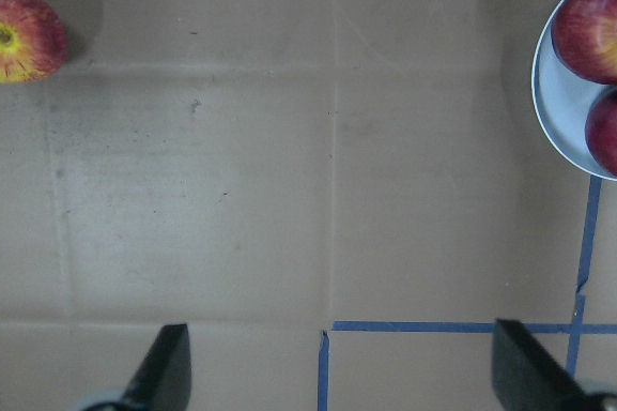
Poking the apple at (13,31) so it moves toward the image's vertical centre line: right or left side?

left

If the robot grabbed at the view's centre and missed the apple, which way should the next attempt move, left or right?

left

